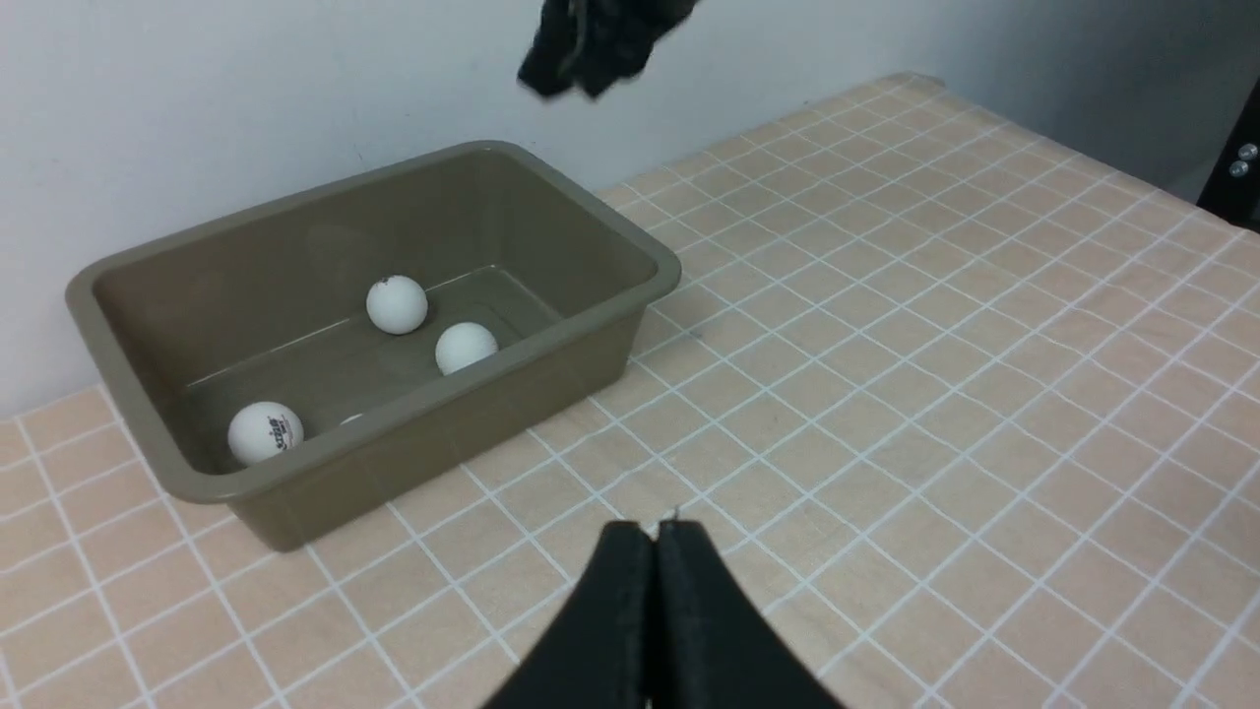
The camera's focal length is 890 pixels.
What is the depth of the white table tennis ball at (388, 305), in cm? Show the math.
True size ≈ 4.1 cm
Endpoints: (366, 305), (427, 305)
Size in pixels = 427 − 366 = 61 px
Distance from the camera = focal length × true size / size in pixels = 890 × 4.1 / 61 = 59.8 cm
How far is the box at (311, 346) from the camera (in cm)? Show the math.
True size ≈ 30.8 cm
Endpoints: (134, 435), (602, 201)
Size in pixels = √((602 − 134)² + (435 − 201)²) = 523 px
Distance from the camera = focal length × true size / size in pixels = 890 × 30.8 / 523 = 52.4 cm
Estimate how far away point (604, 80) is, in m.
0.408
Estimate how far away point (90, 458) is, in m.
0.541
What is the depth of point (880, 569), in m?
0.490
